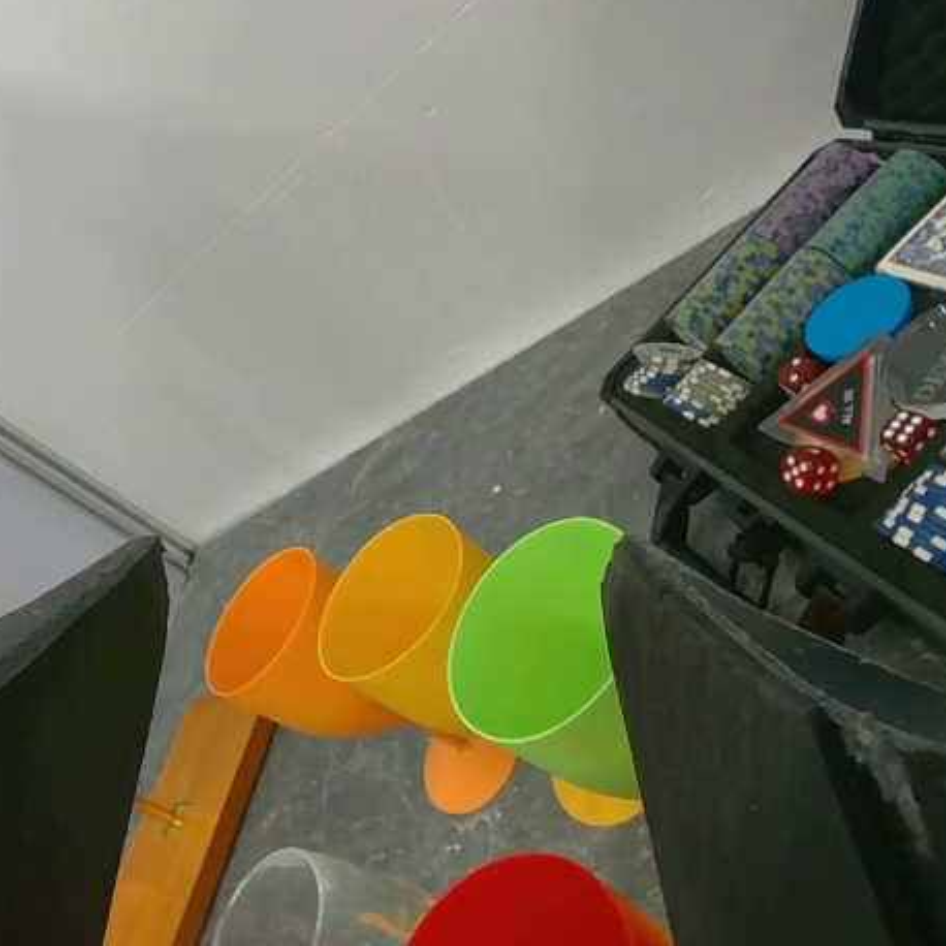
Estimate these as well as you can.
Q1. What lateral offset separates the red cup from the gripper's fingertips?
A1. 1.6 inches to the right.

